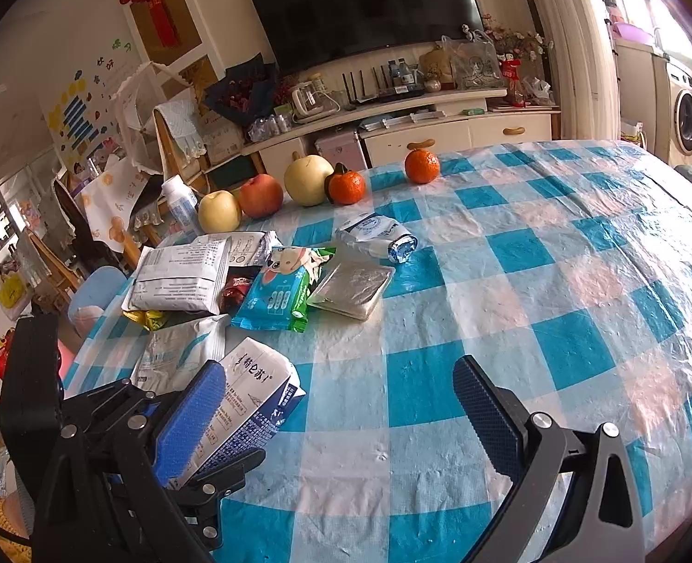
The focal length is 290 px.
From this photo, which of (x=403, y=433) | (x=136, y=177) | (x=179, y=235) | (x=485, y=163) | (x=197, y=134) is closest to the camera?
(x=403, y=433)

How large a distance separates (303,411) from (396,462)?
7.5 cm

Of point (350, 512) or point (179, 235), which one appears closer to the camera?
point (350, 512)

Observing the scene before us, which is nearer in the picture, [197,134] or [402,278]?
[402,278]

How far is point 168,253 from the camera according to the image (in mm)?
299

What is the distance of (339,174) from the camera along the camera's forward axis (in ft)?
1.277

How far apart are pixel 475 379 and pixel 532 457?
0.043 meters

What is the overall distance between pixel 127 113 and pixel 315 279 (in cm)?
160.3

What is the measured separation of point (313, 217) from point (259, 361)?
27.0 centimetres

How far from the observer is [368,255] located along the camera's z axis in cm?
29.3

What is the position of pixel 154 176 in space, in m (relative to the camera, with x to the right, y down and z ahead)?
(-1.094, -0.605, 1.277)

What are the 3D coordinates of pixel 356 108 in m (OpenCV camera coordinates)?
(0.061, -0.914, 1.299)

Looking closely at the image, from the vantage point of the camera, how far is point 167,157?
1150mm

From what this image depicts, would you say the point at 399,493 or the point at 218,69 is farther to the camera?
the point at 218,69

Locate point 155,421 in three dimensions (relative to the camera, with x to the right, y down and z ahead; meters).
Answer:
(-0.057, 0.043, 0.064)

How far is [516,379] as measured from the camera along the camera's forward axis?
15.1 cm

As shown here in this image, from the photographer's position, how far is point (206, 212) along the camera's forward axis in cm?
42.8

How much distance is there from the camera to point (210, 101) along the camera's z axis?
1.216 m

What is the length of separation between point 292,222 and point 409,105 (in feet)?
3.858

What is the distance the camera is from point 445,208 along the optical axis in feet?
1.054

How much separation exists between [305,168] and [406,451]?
378 mm

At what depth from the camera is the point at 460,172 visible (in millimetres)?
385

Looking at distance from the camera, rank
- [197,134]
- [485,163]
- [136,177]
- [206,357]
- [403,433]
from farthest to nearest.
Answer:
[197,134] > [136,177] > [485,163] > [206,357] > [403,433]
